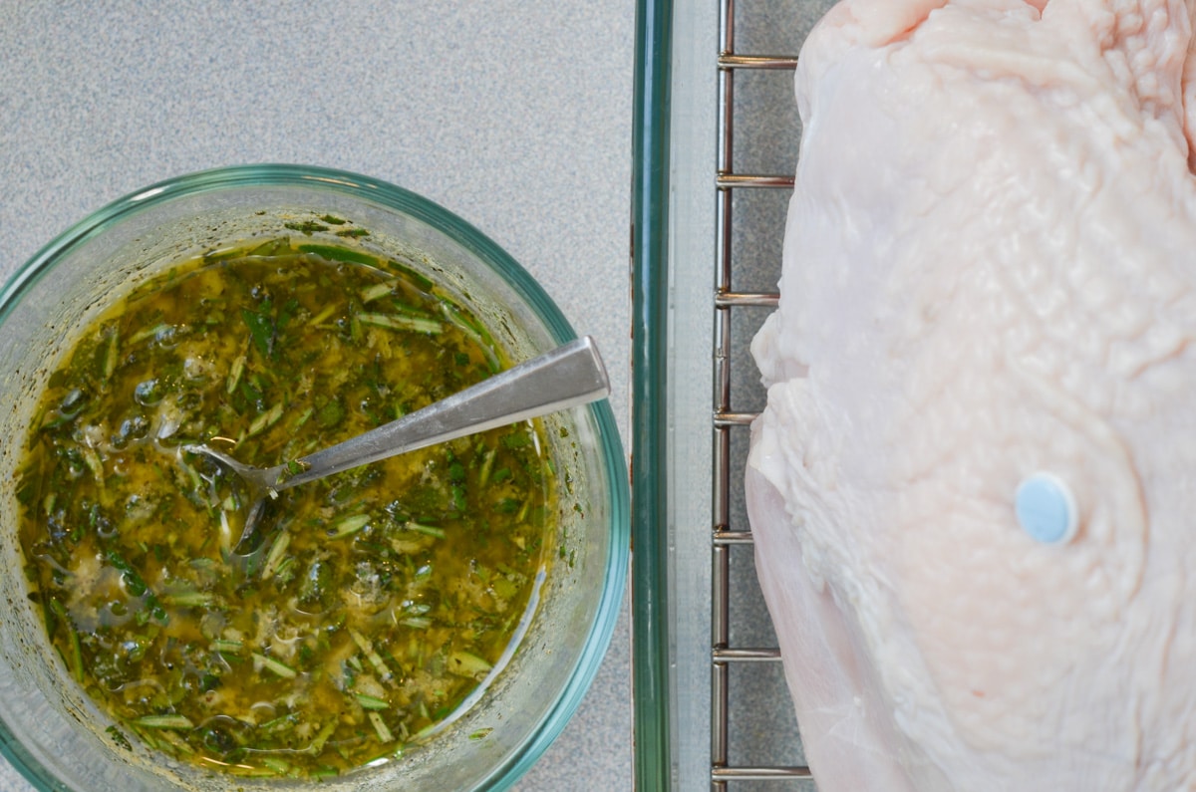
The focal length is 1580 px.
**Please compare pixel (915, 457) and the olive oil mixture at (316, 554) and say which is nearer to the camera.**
pixel (915, 457)

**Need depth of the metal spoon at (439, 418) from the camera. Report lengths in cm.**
38.0

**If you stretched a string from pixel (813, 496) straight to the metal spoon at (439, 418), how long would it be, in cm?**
9.1

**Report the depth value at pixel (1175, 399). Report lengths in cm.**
32.8

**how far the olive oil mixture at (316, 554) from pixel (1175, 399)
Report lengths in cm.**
21.7

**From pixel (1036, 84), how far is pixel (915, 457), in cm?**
8.5

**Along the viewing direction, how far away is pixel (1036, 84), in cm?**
33.9

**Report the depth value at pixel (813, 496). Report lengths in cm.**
36.3

